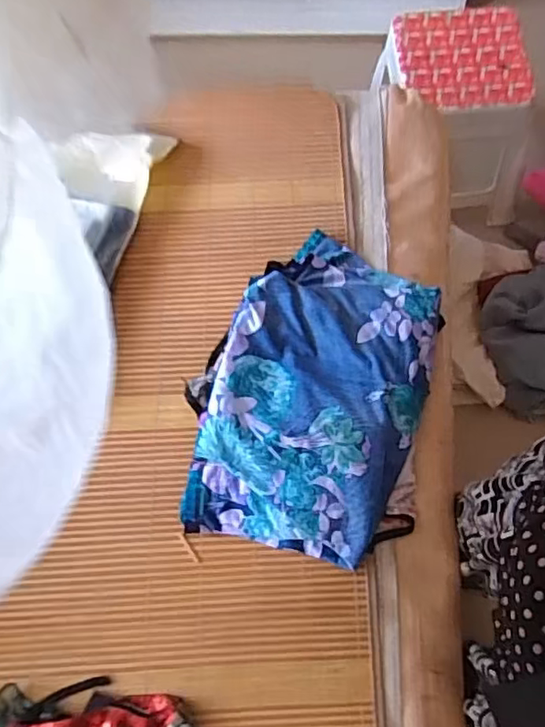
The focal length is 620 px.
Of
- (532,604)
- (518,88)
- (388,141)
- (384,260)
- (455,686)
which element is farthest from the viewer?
(518,88)

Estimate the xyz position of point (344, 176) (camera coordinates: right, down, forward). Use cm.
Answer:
(10.0, -24.4, 84.2)

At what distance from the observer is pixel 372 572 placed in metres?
0.639

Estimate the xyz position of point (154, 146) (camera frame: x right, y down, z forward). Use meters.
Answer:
(-0.150, -0.281, 0.859)

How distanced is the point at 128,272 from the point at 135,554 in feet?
1.157

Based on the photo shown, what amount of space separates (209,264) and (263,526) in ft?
1.134

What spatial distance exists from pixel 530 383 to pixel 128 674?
2.907 feet

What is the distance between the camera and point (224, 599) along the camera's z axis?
664 millimetres

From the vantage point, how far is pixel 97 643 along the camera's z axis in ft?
2.132

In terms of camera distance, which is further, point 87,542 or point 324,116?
point 324,116

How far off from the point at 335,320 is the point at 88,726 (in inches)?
19.39

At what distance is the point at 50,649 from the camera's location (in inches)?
25.62

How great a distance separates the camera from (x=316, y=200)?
2.719 ft

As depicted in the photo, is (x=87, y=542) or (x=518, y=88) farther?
(x=518, y=88)

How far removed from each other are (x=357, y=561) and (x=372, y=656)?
97 millimetres

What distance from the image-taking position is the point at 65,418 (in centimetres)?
50.0

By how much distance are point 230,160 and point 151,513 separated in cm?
48.3

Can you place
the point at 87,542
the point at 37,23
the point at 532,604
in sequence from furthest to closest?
the point at 87,542
the point at 37,23
the point at 532,604

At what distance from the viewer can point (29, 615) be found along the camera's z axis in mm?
665

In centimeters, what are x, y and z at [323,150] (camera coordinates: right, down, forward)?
(7.3, -28.4, 86.1)

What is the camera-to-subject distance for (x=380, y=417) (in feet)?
2.192

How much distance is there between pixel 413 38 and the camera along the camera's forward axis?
117.7 centimetres

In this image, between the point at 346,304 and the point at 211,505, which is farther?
the point at 346,304
